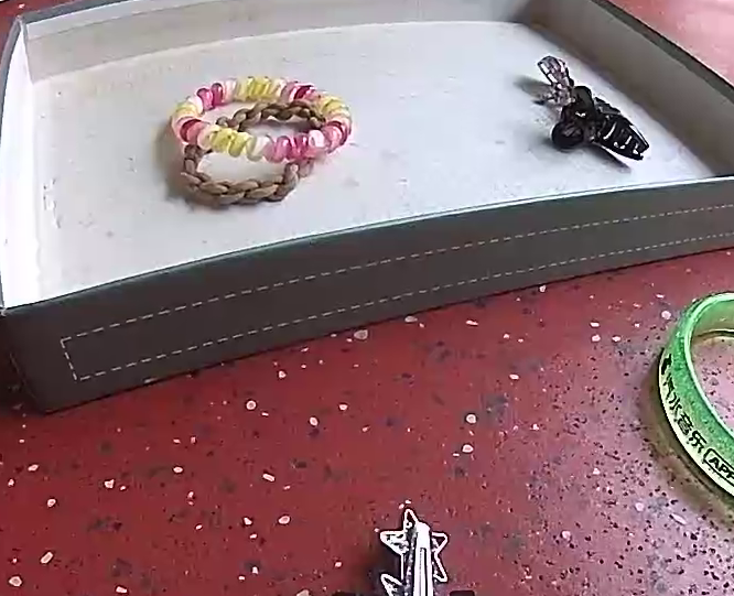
Work out how far the spot at (411, 272) is from the camera's viewpoint.
It's 18cm away.
Work out how far the spot at (718, 530) is from the camera's viewpoint.
It's 15cm away.
Work out how far the spot at (202, 226) is from the camera's viewpoint.
It's 21cm away.
Work out how far the spot at (474, 507) is from the camera's viewpoint.
It's 15cm away.
Work out how far the spot at (406, 416) is from the camera's viewpoint.
It's 17cm away.
Work out how far the spot at (263, 580) is from the camera's viewpoint.
It's 13cm away.
